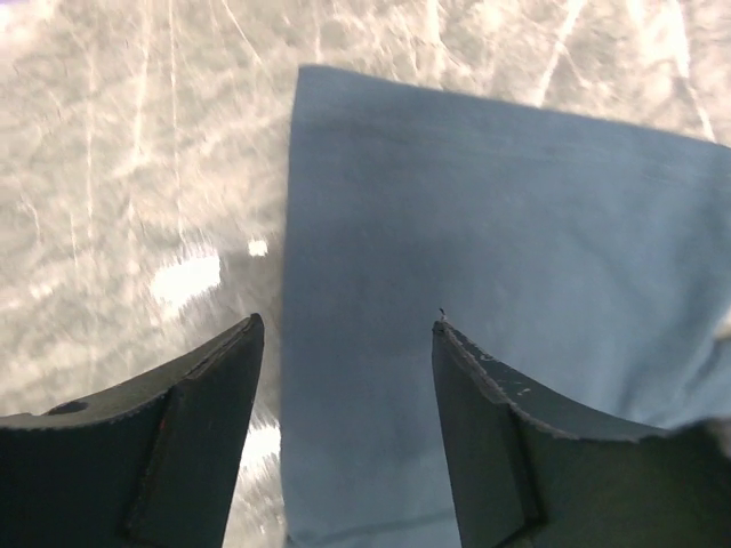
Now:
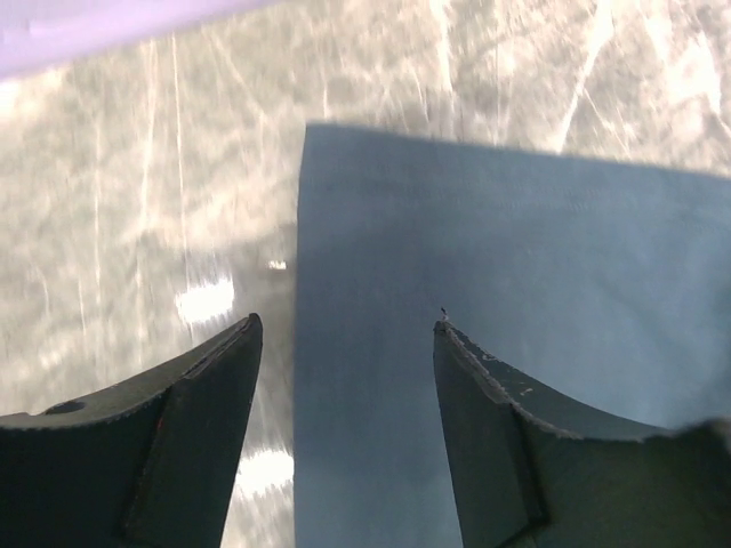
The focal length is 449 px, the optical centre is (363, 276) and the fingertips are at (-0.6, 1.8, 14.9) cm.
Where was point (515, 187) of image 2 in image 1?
[496, 137]
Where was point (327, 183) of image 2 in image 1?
[319, 124]
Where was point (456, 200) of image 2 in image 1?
[440, 146]
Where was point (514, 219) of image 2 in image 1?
[494, 167]
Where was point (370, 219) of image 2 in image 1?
[359, 163]
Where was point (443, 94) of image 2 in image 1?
[431, 45]
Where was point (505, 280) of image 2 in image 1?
[483, 224]
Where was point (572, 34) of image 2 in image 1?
out of view
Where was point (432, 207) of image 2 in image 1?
[417, 152]
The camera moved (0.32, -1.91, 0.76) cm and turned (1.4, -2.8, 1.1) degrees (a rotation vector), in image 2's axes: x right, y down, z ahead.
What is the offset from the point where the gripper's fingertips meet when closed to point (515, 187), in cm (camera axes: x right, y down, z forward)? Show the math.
Match in image 1: (496, 137)
Lens distortion: small
Without the rotation = (496, 137) rotated by (-1.4, 2.8, -1.1) degrees = (517, 144)
Parallax in y = 144 − 187 = -43 px
Pixels from centre = 144 − 276 = -132 px
Depth = (focal length × move down − pixels from centre × move ahead) ÷ parallax = (449 × (-1.91) − (-132) × 0.76) ÷ (-43) = (-857.59 − (-100.32)) ÷ (-43) = -757.27 ÷ (-43) = 17.6 cm
Right of the camera = (x − centre x) × depth ÷ focal length = (515 − 363) × 17.6 ÷ 449 = 6.0 cm
Down from the camera = (y − centre y) × depth ÷ focal length = (187 − 276) × 17.6 ÷ 449 = -3.5 cm
From the fingertips = (right, down, depth) − fingertips = (6.0, -3.5, 17.6) − (-0.6, 1.8, 14.9) = (6.6, -5.3, 2.7) cm
If I closed now, would that point be between the fingertips? no
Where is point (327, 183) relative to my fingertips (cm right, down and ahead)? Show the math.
Match in image 1: (319, 124)
Lens distortion: small
Without the rotation = (319, 124) rotated by (-1.4, 2.8, -1.1) degrees = (339, 137)
Parallax in y = 137 − 183 = -46 px
Pixels from centre = 137 − 276 = -139 px
Depth = (focal length × move down − pixels from centre × move ahead) ÷ parallax = (449 × (-1.91) − (-139) × 0.76) ÷ (-46) = (-857.59 − (-105.64)) ÷ (-46) = -751.95 ÷ (-46) = 16.3 cm
Right of the camera = (x − centre x) × depth ÷ focal length = (327 − 363) × 16.3 ÷ 449 = -1.3 cm
Down from the camera = (y − centre y) × depth ÷ focal length = (183 − 276) × 16.3 ÷ 449 = -3.4 cm
From the fingertips = (right, down, depth) − fingertips = (-1.3, -3.4, 16.3) − (-0.6, 1.8, 14.9) = (-0.7, -5.2, 1.4) cm
If I closed now, would that point be between the fingertips? no
